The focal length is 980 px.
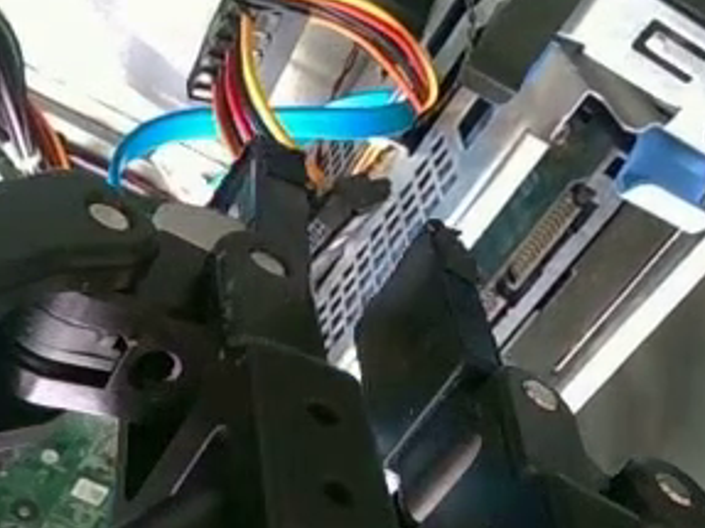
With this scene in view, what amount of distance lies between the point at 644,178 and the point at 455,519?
0.083m

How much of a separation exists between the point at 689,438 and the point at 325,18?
14.5 cm

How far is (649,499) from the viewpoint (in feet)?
0.377

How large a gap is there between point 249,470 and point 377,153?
18.4 cm

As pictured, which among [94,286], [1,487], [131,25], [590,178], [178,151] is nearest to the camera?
[94,286]

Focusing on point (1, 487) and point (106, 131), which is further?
point (1, 487)

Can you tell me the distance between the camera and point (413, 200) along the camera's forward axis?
0.226m

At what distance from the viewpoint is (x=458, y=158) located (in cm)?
21.0

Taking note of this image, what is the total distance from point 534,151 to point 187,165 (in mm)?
120

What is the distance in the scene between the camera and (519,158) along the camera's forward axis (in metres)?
0.183

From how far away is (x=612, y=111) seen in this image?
175mm

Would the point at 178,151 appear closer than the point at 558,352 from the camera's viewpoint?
No

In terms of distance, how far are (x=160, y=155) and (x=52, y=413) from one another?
179 millimetres

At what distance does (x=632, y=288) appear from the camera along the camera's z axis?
0.193 meters

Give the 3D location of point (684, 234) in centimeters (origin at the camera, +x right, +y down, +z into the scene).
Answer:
(6.2, -0.5, 18.8)

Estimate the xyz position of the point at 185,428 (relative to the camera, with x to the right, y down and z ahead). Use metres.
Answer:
(-0.017, 0.017, 0.099)

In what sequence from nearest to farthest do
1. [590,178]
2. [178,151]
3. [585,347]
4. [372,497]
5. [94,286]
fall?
[372,497] < [94,286] < [590,178] < [585,347] < [178,151]

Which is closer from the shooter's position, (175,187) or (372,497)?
(372,497)

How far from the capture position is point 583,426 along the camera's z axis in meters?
0.303

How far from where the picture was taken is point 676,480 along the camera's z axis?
123mm

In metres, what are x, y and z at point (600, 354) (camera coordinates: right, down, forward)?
(0.049, 0.018, 0.199)

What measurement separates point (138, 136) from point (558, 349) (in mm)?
95

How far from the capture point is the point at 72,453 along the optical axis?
38.2 cm
